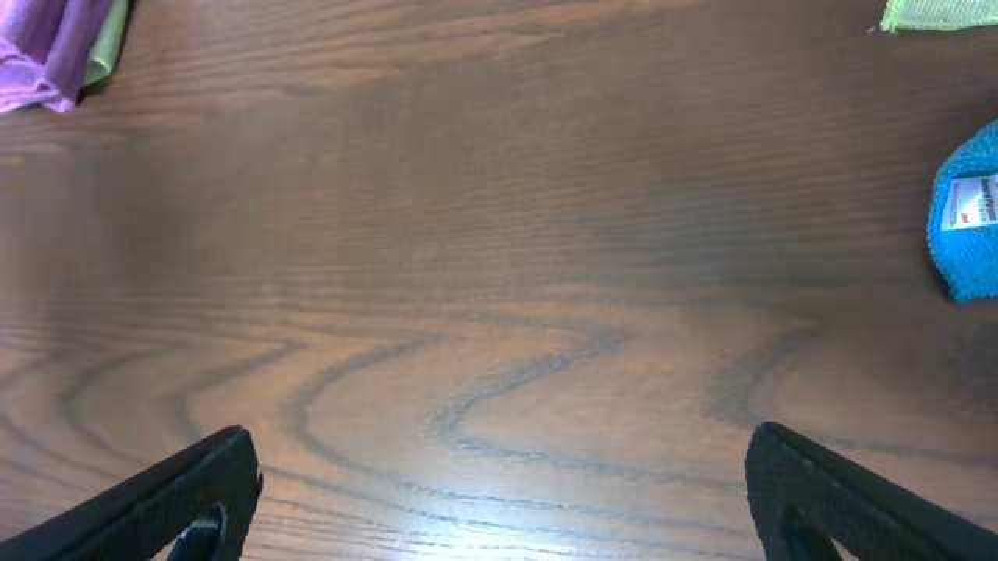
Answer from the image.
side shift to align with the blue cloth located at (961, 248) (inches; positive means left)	-7.4
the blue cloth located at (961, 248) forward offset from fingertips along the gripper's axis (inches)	4.7
